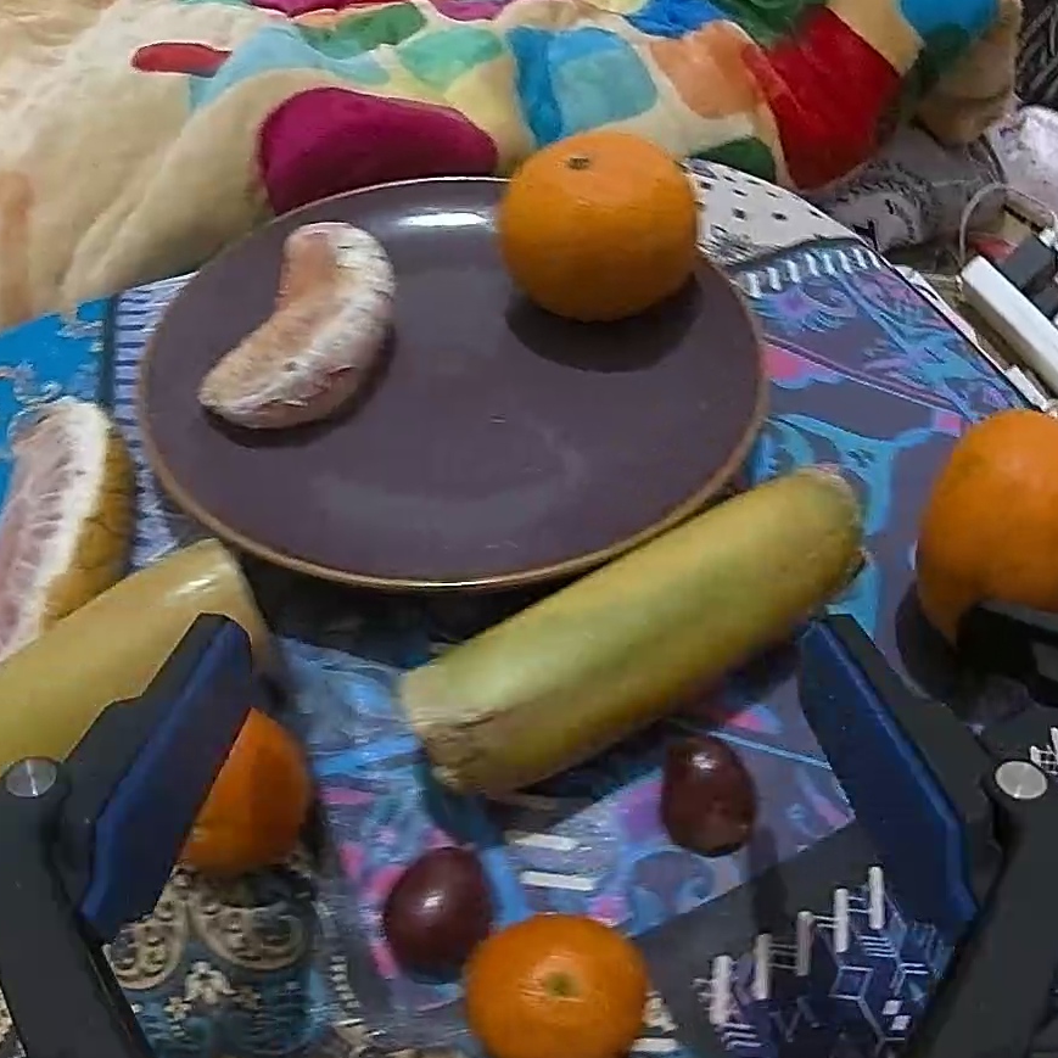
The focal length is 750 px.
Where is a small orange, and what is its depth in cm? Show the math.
Position in the image: (595, 219)
Edge pixels: (505, 258), (694, 195)
Size in pixels = √((694 - 505)² + (258 - 195)²) = 199 px
Physical size ≈ 6.3 cm
Depth = focal length × physical size / size in pixels = 750 × 6.3 / 199 = 23.7 cm
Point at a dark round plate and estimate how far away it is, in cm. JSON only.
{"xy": [514, 444], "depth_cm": 21.3}
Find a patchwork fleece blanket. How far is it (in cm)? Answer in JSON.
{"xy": [21, 149], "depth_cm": 40.1}
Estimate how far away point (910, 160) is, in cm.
62.6
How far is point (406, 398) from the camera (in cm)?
22.5
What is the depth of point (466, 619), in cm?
17.8
